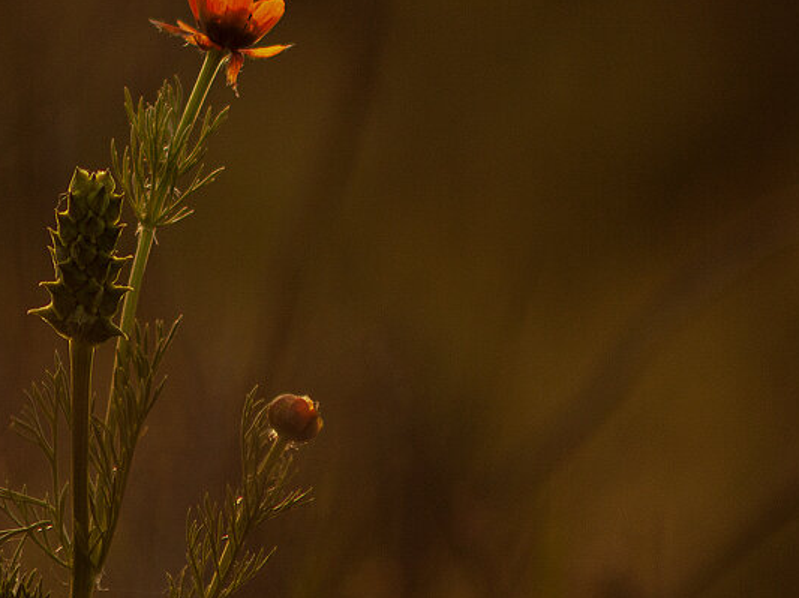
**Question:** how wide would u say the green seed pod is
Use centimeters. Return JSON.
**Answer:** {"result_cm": 1.2}

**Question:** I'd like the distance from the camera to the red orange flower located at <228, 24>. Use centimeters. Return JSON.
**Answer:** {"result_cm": 32.3}

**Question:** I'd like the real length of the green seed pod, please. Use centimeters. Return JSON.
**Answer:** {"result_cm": 2.8}

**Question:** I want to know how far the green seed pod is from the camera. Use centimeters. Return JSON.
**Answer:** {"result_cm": 30.8}

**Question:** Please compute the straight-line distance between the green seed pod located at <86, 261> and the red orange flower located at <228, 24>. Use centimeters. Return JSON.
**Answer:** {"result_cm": 5.0}

